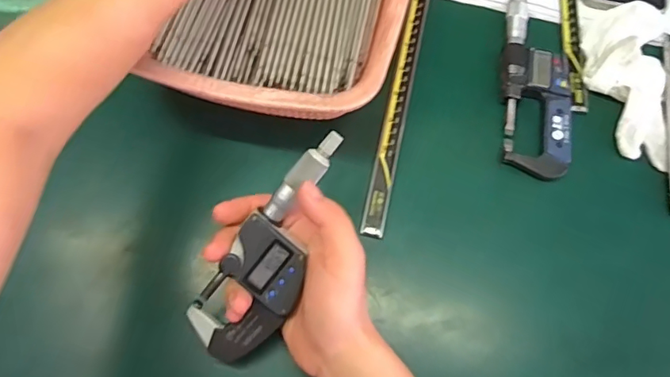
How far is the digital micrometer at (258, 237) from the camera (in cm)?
32.2
